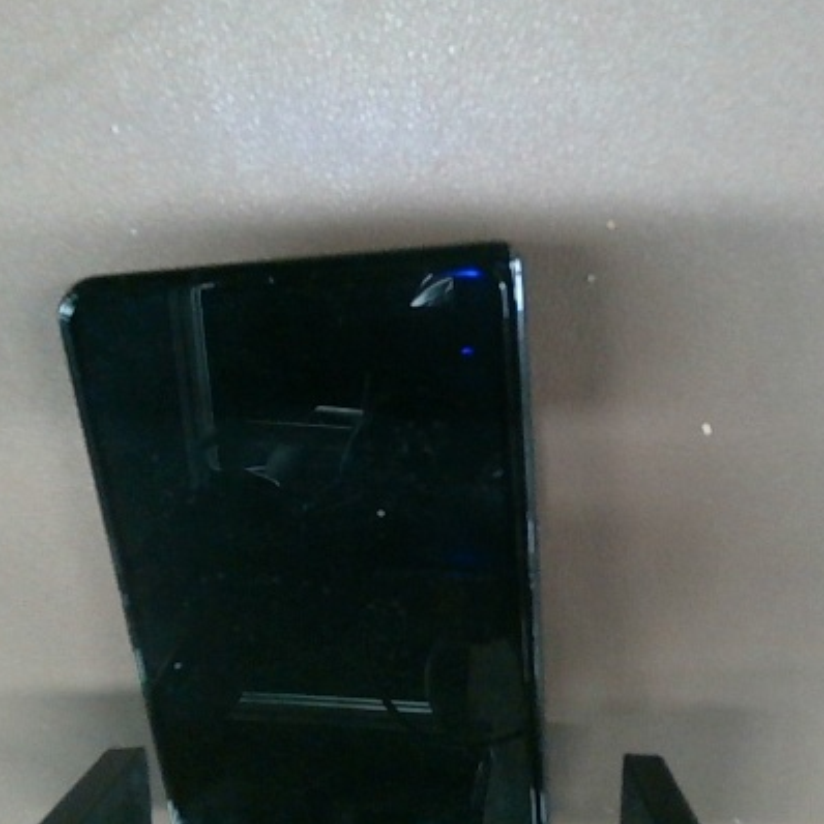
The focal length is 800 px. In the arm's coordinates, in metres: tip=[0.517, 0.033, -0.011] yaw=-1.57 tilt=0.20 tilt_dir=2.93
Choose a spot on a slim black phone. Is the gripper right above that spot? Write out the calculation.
Slim black phone: at (305, 427)
Where the gripper would land: (393, 773)
Error right in the picture ≈ -0.010 m
Error up in the picture ≈ 0.077 m
Picture right, in the arm's axes = (cos(yaw), sin(yaw)) = (cos(-1.57), sin(-1.57)) = (0.001, -1.000)
Picture up, in the arm's axes = (-sin(yaw), cos(yaw)) = (1.000, 0.001)
Move = error right × picture right + error up × picture up = -0.010 × (0.001, -1.000) + 0.077 × (1.000, 0.001) = (0.077, 0.010) m
Target = tip + move = (0.517, 0.033) + (0.077, 0.010) = (0.594, 0.043) m
Distance to move = √(0.077² + 0.010²) = 0.078 m
Lined up (within 0.02 m)? 0.078 ≥ 0.02, so no
